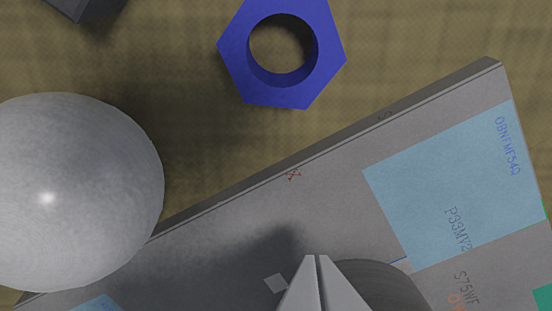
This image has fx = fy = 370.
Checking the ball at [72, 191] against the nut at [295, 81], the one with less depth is the ball.
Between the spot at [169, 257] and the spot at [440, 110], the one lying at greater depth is the spot at [169, 257].
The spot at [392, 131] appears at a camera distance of 12 cm.
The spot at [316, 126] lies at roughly 13 cm from the camera.
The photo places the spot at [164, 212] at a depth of 15 cm.
